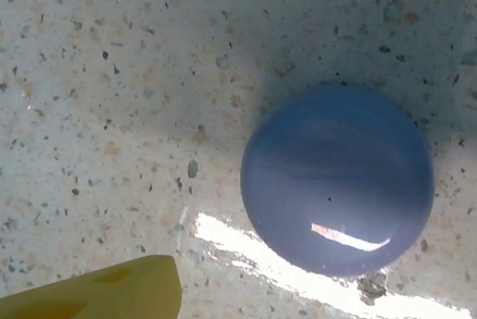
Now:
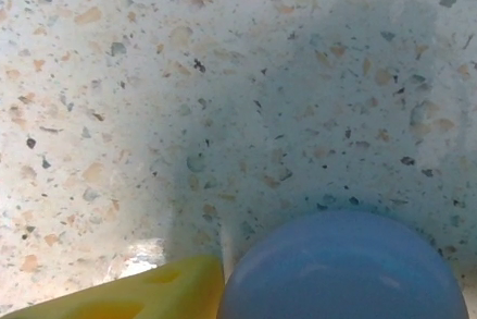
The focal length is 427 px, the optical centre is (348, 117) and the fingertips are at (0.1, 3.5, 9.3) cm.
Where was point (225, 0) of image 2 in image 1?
out of view
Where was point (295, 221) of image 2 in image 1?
[296, 96]
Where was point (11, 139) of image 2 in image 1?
[91, 53]
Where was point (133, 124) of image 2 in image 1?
[175, 35]
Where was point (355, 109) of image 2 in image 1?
[340, 10]
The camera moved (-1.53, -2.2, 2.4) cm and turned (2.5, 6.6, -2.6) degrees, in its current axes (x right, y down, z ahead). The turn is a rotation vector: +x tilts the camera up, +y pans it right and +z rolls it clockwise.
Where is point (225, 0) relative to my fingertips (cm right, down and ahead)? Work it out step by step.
Same point in image 1: out of view, so can't triangulate
Estimated depth ≈ 8.5 cm
Right of the camera = (x - centre x) * depth / focal length = (225 - 348) * 8.5 / 427 = -2.4 cm
Down from the camera = (y - centre y) * depth / focal length = (0 - 117) * 8.5 / 427 = -2.3 cm
From the fingertips = (right, down, depth) - fingertips = (-2.4, -2.3, 8.5) - (0.1, 3.5, 9.3) = (-2.5, -5.8, -0.8) cm
Between the fingers? no
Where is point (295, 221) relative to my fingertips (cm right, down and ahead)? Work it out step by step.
Same point in image 1: (296, 96)
Lens distortion: small
With the camera's turn undone = (296, 96) rotated by (-2.5, -6.6, 2.6) degrees = (246, 111)
Shift in y = 111 - 221 = -110 px
Pixels from centre = 111 - 117 = -6 px
Depth = (focal length * move down - pixels from centre * move ahead) / shift = (427 * (-2.2) - (-6) * 2.4) / (-110) = (-939.4 - (-14.4)) / (-110) = -925 / (-110) = 8.4 cm
Right of the camera = (x - centre x) * depth / focal length = (295 - 348) * 8.4 / 427 = -1.0 cm
Down from the camera = (y - centre y) * depth / focal length = (221 - 117) * 8.4 / 427 = 2.0 cm
From the fingertips = (right, down, depth) - fingertips = (-1.0, 2.0, 8.4) - (0.1, 3.5, 9.3) = (-1.1, -1.5, -0.9) cm
Between the fingers? maybe
